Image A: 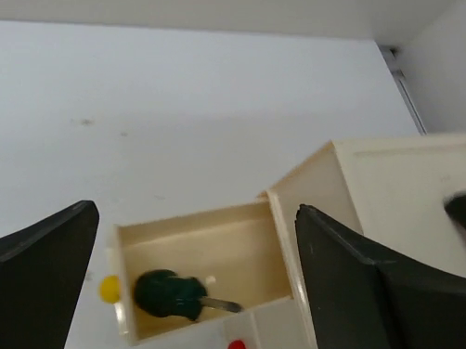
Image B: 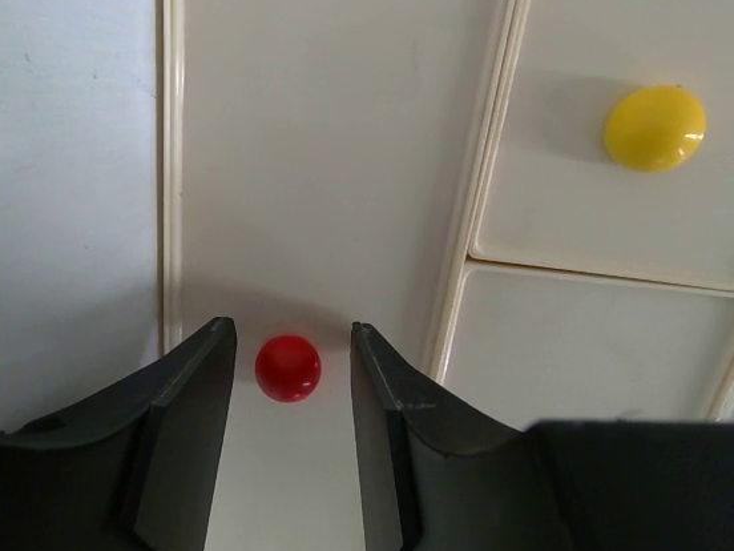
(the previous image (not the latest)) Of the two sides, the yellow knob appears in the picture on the left.
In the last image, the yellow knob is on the right.
